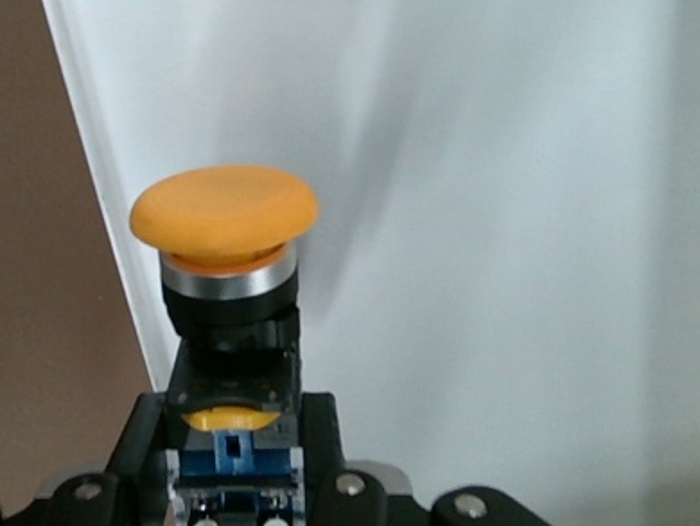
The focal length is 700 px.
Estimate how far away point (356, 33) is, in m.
0.286
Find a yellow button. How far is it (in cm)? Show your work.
Pixel: (227, 214)
Opposite edges: (131, 216), (316, 216)
Apparent size = 316 - 131 = 185 px
True size ≈ 4.0 cm
Depth = focal length * true size / apparent size = 700 * 4.0 / 185 = 15.1 cm
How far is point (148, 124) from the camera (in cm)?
27.9
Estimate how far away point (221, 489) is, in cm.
14.7
